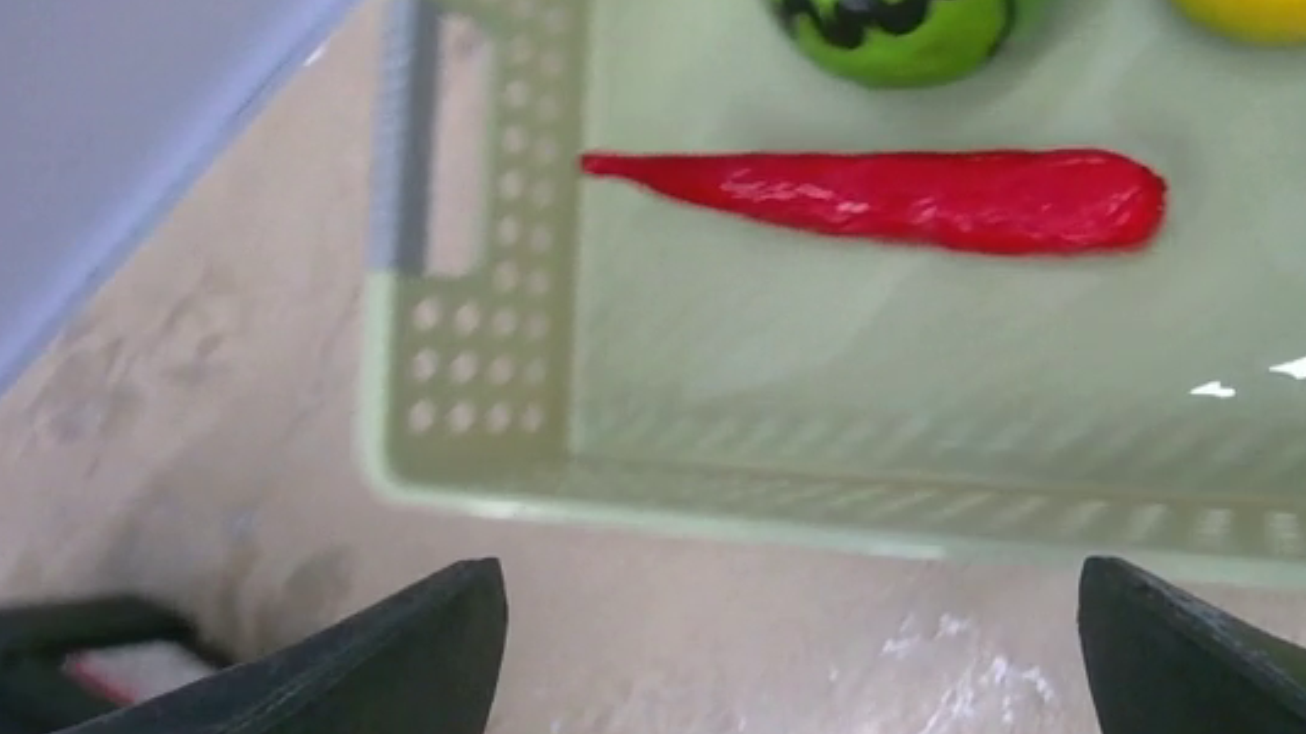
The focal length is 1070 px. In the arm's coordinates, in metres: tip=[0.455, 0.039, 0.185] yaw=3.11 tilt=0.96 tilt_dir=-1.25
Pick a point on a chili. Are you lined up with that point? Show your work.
Chili: at (893, 196)
Spot straight below the gripper: (979, 544)
Offset right in the image ≈ -0.035 m
Offset up in the image ≈ 0.093 m
Image right, in the arm's axes = (cos(yaw), sin(yaw)) = (cos(3.11), sin(3.11)) = (-1.000, 0.032)
Image up, in the arm's axes = (-sin(yaw), cos(yaw)) = (-0.032, -1.000)
Move = offset right × image right + offset up × image up = -0.035 × (-1.000, 0.032) + 0.093 × (-0.032, -1.000) = (0.032, -0.094) m
Goal = tip + move = (0.455, 0.039) + (0.032, -0.094) = (0.487, -0.055) m
Length of the move = √(0.032² + (-0.094)²) = 0.099 m
Lined up (within 0.02 m)? 0.099 ≥ 0.02, so no
